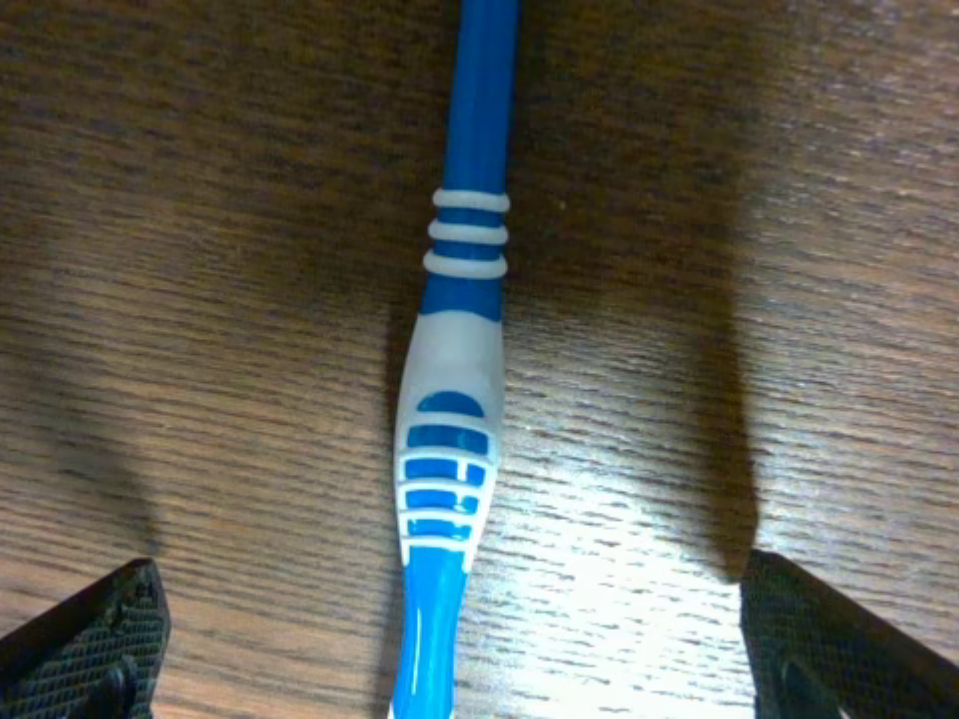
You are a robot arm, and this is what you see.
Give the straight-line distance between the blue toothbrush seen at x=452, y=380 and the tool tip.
~38 mm
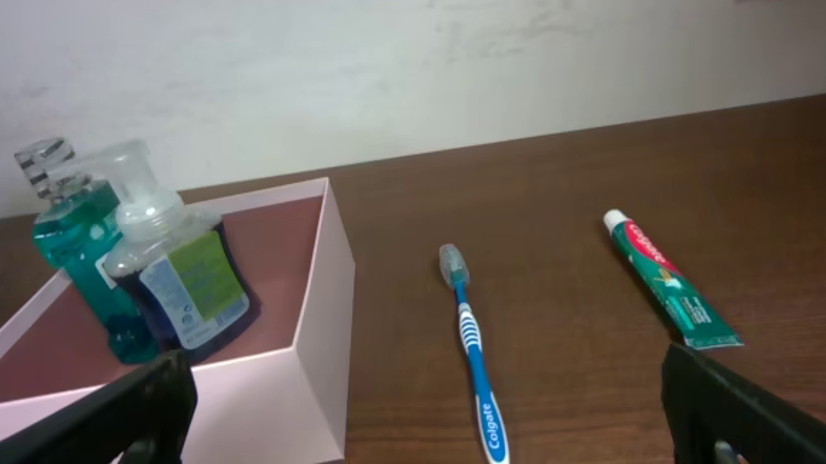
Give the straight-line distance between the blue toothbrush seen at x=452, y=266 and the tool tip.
~280 mm
